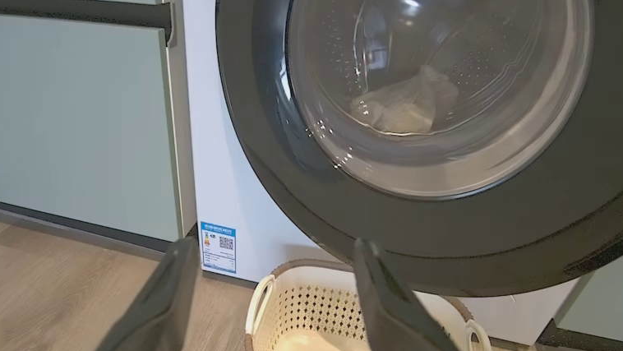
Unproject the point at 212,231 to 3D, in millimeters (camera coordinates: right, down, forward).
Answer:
(-180, 103, 714)

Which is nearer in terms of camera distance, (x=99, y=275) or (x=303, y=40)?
(x=303, y=40)

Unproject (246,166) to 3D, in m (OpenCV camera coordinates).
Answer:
(-0.101, -0.013, 0.624)

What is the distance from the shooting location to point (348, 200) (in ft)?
1.876

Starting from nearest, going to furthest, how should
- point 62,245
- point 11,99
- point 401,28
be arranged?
point 401,28 < point 11,99 < point 62,245

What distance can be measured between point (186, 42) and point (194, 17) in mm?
37

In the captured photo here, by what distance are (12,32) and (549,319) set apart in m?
0.962

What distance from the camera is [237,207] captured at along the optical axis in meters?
0.671

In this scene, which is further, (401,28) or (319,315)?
(319,315)

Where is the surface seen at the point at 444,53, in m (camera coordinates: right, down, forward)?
(0.160, -0.146, 0.502)

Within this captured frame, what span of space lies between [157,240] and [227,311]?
0.208 m

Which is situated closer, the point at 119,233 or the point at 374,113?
the point at 374,113

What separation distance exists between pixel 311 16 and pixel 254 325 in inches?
15.96

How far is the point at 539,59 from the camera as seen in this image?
18.23 inches

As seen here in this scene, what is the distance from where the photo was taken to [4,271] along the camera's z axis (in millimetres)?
781

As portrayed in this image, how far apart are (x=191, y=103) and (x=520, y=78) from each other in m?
0.430

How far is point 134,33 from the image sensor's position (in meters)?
0.547

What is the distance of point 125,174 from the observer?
2.266 ft

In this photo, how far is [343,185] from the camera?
57.0 centimetres

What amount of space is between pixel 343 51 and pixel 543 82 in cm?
23.4

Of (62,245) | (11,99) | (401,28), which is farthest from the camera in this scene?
(62,245)

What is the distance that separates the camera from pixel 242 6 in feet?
1.562

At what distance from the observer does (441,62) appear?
0.505 metres
